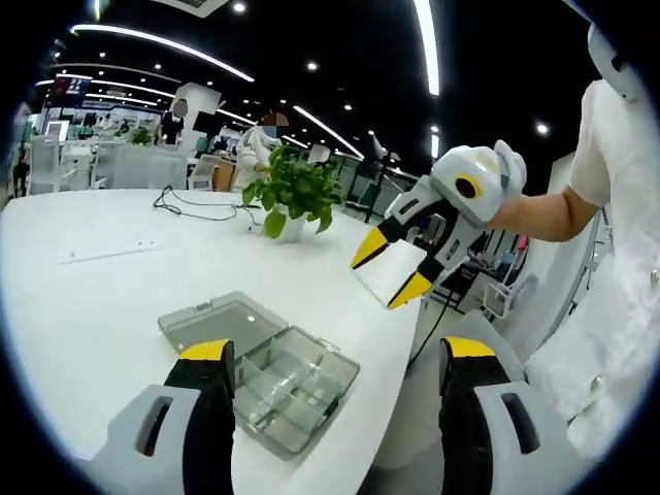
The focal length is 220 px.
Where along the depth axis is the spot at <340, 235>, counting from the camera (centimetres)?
111.8 centimetres.

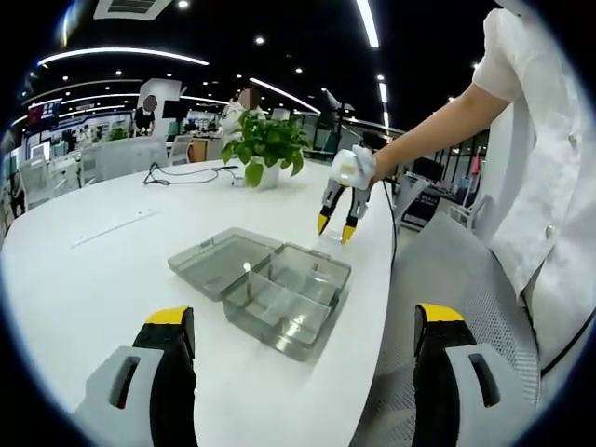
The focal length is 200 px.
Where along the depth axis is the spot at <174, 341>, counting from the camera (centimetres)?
6.2 centimetres.

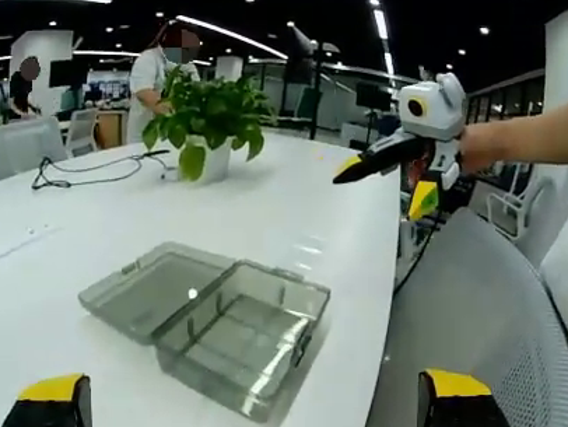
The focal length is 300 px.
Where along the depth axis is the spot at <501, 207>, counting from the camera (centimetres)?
186.3 centimetres.

